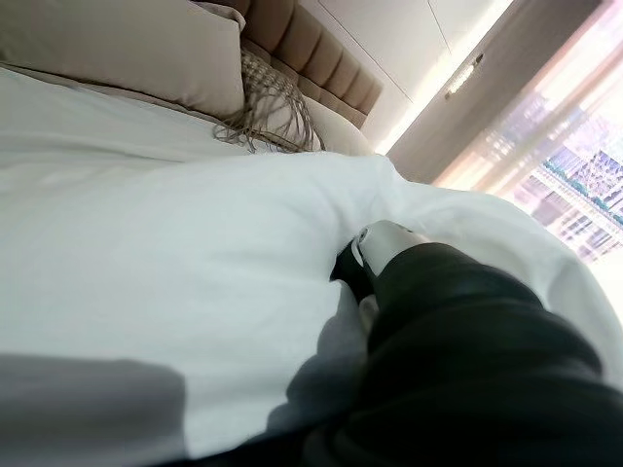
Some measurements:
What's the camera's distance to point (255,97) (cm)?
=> About 102.3cm.
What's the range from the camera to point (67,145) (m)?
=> About 0.495m.
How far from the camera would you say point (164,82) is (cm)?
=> About 79.6cm.
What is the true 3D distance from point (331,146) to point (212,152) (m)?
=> About 0.735m.
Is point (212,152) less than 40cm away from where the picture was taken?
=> No.
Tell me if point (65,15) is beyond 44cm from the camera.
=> Yes.
